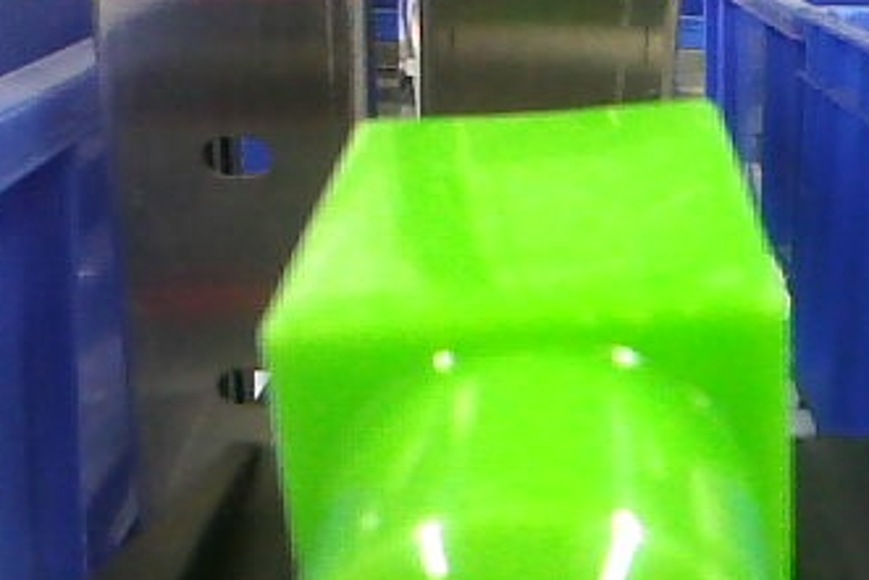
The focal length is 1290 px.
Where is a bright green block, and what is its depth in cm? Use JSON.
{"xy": [526, 334], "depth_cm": 8.8}
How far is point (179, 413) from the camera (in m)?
0.327
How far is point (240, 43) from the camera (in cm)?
23.6
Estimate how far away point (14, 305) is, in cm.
26.5
